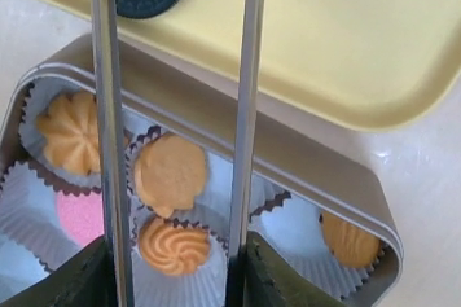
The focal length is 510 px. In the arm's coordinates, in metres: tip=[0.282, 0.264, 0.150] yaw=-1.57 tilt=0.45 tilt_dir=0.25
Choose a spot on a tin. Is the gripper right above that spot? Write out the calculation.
Tin: pixel (304, 147)
Where the gripper would land: (215, 114)
Offset right in the image ≈ 0.045 m
Offset up in the image ≈ -0.011 m
Image right, in the arm's axes = (cos(yaw), sin(yaw)) = (cos(-1.57), sin(-1.57)) = (0.001, -1.000)
Image up, in the arm's axes = (-sin(yaw), cos(yaw)) = (1.000, 0.001)
Move = offset right * image right + offset up * image up = 0.045 * (0.001, -1.000) + (-0.011) * (1.000, 0.001) = (-0.011, -0.045) m
Target = tip + move = (0.282, 0.264) + (-0.011, -0.045) = (0.271, 0.219) m
Length of the move = sqrt((-0.011)^2 + (-0.045)^2) = 0.046 m
Lined up (within 0.02 m)? 0.046 >= 0.02, so no
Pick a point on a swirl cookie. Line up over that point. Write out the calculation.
Swirl cookie: pixel (172, 240)
Where the gripper would land: (215, 114)
Offset right in the image ≈ -0.022 m
Offset up in the image ≈ -0.069 m
Image right, in the arm's axes = (cos(yaw), sin(yaw)) = (cos(-1.57), sin(-1.57)) = (0.001, -1.000)
Image up, in the arm's axes = (-sin(yaw), cos(yaw)) = (1.000, 0.001)
Move = offset right * image right + offset up * image up = -0.022 * (0.001, -1.000) + (-0.069) * (1.000, 0.001) = (-0.069, 0.022) m
Target = tip + move = (0.282, 0.264) + (-0.069, 0.022) = (0.213, 0.286) m
Length of the move = sqrt((-0.069)^2 + 0.022^2) = 0.072 m
Lined up before moving (within 0.02 m)? 0.072 >= 0.02, so no
